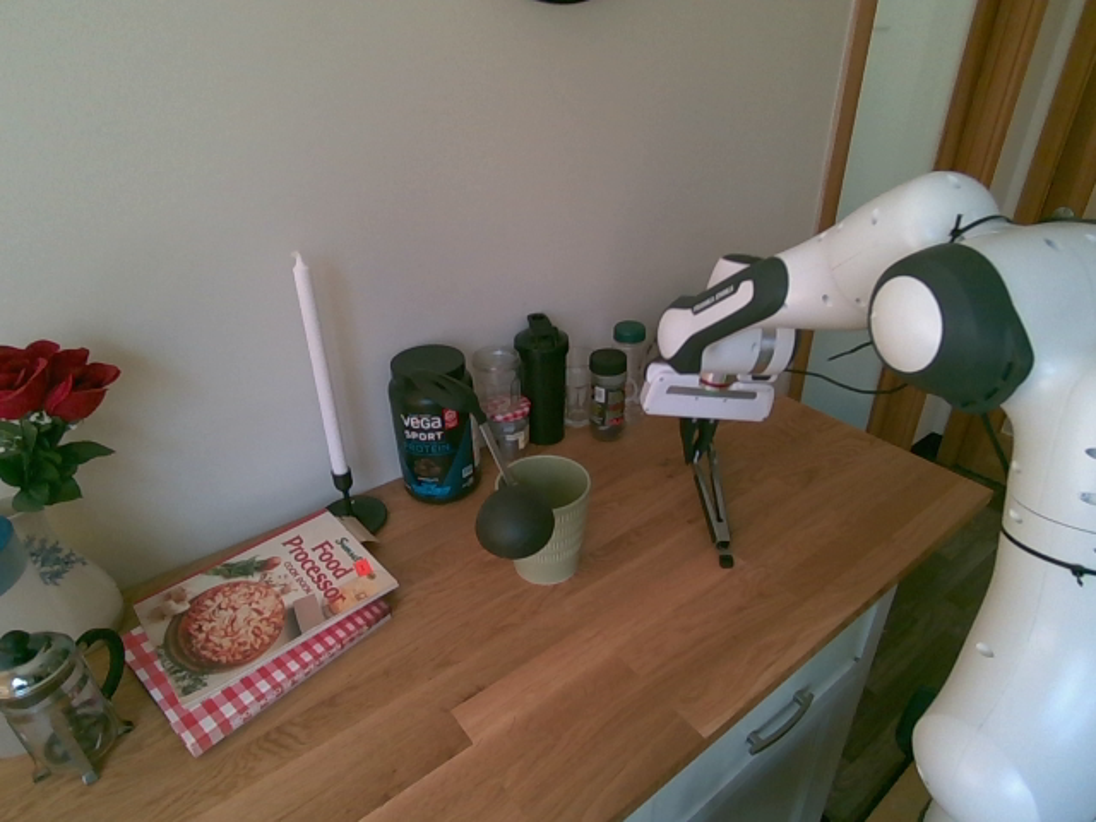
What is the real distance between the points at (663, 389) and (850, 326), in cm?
36.9
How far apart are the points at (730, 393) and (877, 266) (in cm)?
45.6
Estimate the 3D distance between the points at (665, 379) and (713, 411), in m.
0.099
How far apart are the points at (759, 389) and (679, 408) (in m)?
0.120
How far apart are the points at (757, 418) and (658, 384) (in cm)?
17.2
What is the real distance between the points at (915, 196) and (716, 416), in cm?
53.0
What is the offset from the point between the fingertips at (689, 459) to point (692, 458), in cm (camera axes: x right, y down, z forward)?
0.4, -0.3, -0.6
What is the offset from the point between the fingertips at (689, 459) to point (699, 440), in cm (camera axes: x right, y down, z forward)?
0.9, -3.2, -3.5
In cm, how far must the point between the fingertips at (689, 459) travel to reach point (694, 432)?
6.4
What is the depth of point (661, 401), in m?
1.013
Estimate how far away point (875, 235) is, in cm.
56.0
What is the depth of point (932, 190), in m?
0.531
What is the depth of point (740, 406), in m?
1.024
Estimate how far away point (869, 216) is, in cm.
57.3
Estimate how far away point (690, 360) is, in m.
0.823
